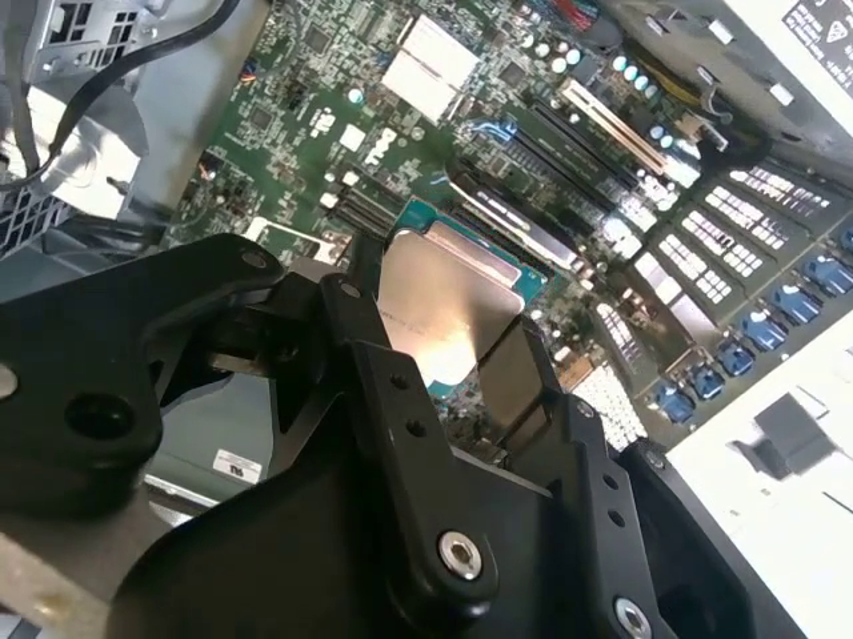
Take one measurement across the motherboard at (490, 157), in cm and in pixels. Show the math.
True size ≈ 29.3 cm
Endpoints: (234, 77), (664, 211)
Apparent size = √((664 − 234)² + (211 − 77)²) = 450 px
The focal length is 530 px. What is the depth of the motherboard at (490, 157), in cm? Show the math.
Distance = focal length × true size ÷ apparent size = 530 × 29.3 ÷ 450 = 34.5 cm
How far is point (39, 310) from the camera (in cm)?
7.0
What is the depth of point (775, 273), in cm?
27.5
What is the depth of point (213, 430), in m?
0.346
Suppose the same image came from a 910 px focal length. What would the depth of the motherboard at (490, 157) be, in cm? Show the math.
Distance = focal length × true size ÷ apparent size = 910 × 29.3 ÷ 450 = 59.3 cm
